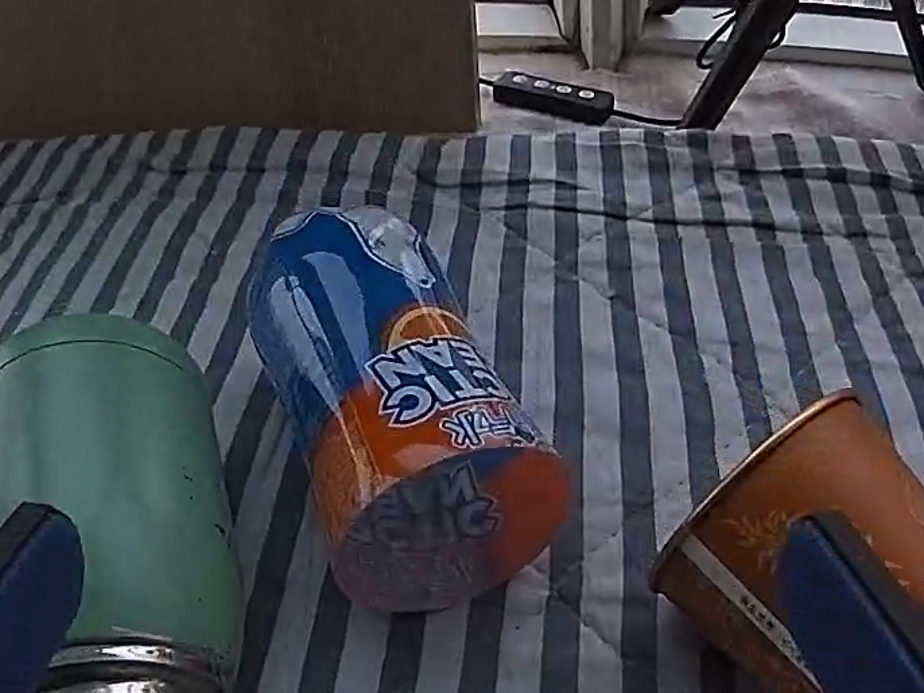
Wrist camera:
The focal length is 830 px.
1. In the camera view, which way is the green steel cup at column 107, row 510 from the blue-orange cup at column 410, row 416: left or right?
left
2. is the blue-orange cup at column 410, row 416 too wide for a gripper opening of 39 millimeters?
Yes.
